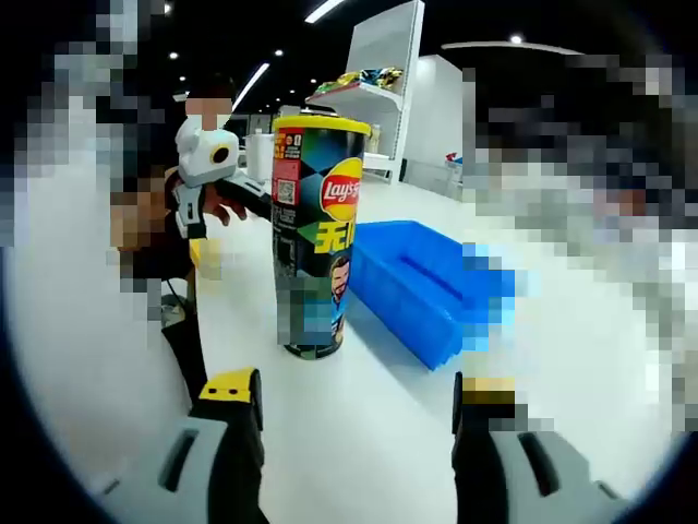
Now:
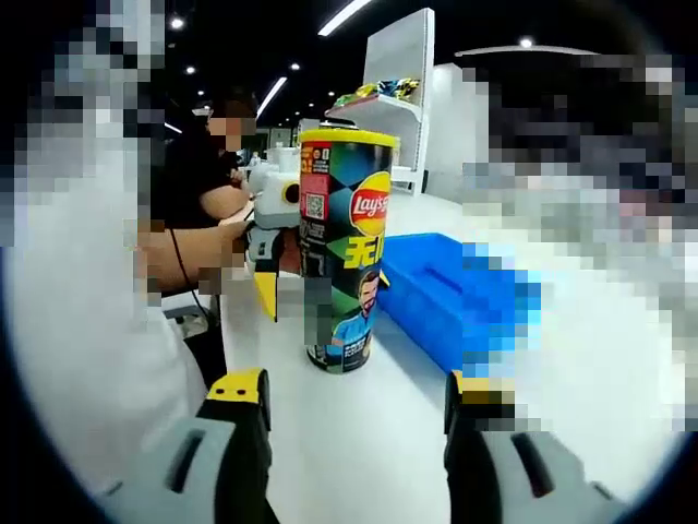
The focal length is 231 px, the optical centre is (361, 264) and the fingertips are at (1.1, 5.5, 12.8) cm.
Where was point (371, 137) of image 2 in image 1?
[344, 124]
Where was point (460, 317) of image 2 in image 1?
[435, 305]
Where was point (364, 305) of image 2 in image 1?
[335, 290]
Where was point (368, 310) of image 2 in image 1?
[339, 296]
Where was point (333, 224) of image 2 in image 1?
[303, 209]
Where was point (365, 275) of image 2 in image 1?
[336, 260]
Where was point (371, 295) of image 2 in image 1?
[342, 280]
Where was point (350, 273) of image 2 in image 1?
[321, 258]
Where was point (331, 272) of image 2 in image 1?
[301, 257]
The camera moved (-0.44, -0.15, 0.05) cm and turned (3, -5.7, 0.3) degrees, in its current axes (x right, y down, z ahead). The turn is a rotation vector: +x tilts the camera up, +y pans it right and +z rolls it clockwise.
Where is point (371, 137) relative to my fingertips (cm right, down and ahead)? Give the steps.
In image 1: (344, 124)
Lens distortion: too large to triangulate
Depth by eye ≈ 12.0 cm
Right of the camera ≈ 0.6 cm
Down from the camera ≈ -7.4 cm
From the fingertips = (right, down, depth) - fingertips = (0.6, -7.4, 12.0) - (1.1, 5.5, 12.8) = (-0.5, -12.9, -0.8) cm
Would closing now pinch that exact spot? no
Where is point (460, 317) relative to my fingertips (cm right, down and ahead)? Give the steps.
In image 1: (435, 305)
Lens distortion: small
With the camera's turn undone = (435, 305) rotated by (-3, 5.7, -0.3) degrees = (463, 319)
Parallax in x = 463 - 460 = 3 px, too small to triangulate
Depth by eye ≈ 18.6 cm
Right of the camera ≈ 8.7 cm
Down from the camera ≈ 4.6 cm
From the fingertips = (right, down, depth) - fingertips = (8.7, 4.6, 18.6) - (1.1, 5.5, 12.8) = (7.6, -0.9, 5.8) cm
Would closing now pinch that exact spot? no
